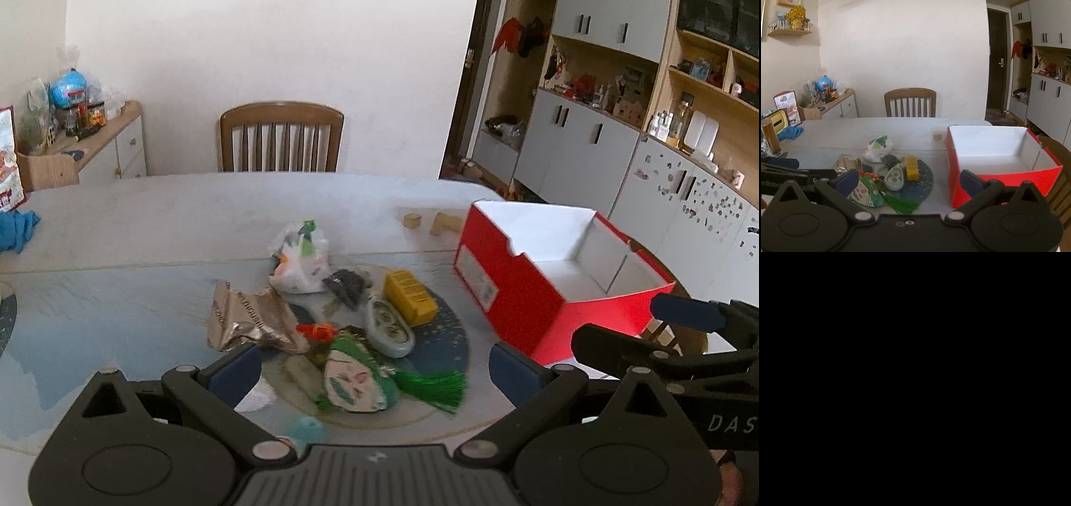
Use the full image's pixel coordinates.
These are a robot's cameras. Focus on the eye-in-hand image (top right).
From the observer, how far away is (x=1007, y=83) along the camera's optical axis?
2.787 m

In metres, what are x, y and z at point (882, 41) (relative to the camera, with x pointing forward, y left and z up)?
(1.260, 0.300, 0.772)

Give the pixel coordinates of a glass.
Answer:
(771,138)

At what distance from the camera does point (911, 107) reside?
1478 mm

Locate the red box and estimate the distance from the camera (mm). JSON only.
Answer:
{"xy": [1019, 176], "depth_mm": 252}

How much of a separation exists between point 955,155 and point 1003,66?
3.259 meters

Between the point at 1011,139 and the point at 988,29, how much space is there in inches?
48.77

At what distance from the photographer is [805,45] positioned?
1026mm

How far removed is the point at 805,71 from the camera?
1103 mm

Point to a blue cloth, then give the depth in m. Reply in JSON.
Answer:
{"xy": [790, 133], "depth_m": 0.651}

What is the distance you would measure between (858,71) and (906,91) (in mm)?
523

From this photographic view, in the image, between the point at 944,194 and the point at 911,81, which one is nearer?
the point at 944,194

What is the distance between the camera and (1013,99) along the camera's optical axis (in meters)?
2.718

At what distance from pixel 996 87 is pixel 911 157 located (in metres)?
3.150

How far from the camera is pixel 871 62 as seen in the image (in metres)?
1.341

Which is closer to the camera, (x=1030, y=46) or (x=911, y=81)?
(x=911, y=81)

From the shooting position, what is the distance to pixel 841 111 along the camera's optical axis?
3.991 ft

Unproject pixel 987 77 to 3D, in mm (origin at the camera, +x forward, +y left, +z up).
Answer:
(1356, -694, 477)

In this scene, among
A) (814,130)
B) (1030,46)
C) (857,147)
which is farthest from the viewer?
(1030,46)

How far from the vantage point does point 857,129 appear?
0.721 metres
